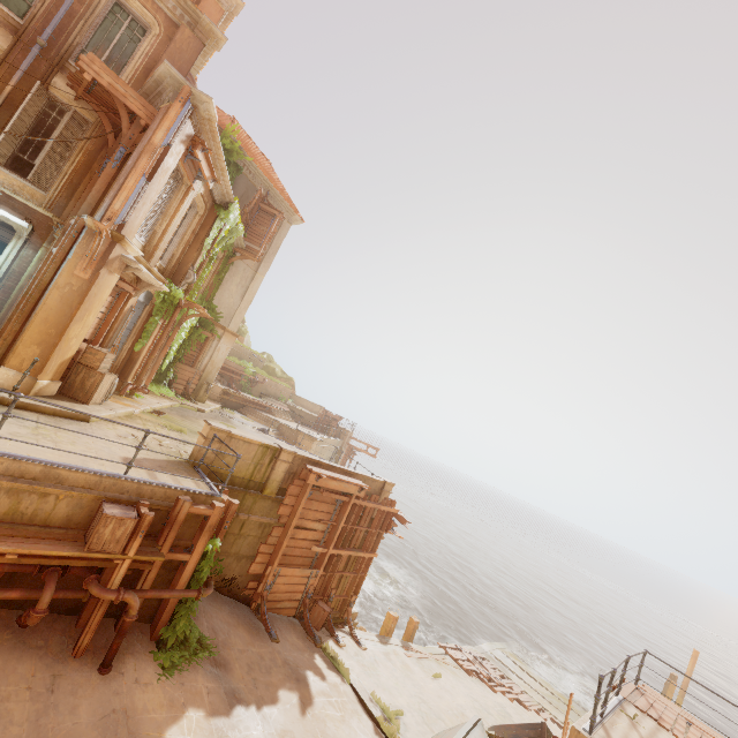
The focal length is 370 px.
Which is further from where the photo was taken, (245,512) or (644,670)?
(644,670)

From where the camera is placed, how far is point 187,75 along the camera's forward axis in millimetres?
13906

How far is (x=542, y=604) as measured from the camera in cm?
4384

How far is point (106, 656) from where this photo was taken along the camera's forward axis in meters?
6.55

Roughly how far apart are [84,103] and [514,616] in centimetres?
4580

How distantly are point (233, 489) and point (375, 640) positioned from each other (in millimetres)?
9144

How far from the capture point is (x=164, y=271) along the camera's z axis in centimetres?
1443

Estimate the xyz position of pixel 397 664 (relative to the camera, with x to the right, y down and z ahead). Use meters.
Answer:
(1.04, 10.93, 13.64)

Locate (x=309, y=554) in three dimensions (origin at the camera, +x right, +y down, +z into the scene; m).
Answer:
(-2.04, 6.34, 12.65)

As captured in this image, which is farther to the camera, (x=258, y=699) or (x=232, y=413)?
(x=232, y=413)

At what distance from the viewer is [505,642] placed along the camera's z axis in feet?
85.5

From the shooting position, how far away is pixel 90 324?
10.1m

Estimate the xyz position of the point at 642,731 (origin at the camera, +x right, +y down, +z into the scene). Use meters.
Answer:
(5.79, 7.66, 7.80)

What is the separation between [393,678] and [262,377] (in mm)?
24249

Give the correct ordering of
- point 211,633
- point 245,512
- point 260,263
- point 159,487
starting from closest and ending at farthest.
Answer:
1. point 159,487
2. point 211,633
3. point 245,512
4. point 260,263

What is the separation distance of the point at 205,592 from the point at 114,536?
2.70 meters

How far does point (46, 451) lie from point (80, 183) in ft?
30.2

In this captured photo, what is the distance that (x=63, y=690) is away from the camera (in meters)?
5.94

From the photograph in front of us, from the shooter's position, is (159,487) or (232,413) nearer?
(159,487)

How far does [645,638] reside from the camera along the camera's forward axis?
50500mm

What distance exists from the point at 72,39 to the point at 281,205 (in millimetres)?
11994

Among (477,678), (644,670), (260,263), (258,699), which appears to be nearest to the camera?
(258,699)

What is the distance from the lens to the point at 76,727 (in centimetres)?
560
